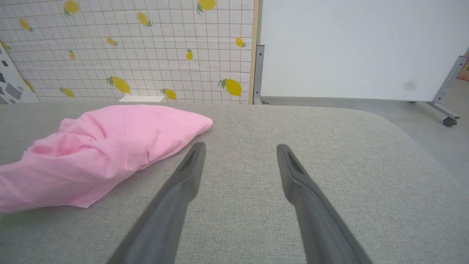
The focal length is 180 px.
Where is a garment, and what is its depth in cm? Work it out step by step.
Location: (106, 144)
Endpoints: (76, 119), (117, 184)
Apparent size = sqrt((117 - 76)^2 + (184 - 119)^2) = 77 px
Physical size ≈ 9.5 cm
Depth = focal length * physical size / apparent size = 180 * 9.5 / 77 = 22.2 cm
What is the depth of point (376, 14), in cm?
86.4
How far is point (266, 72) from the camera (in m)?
1.06
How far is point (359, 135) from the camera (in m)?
0.34
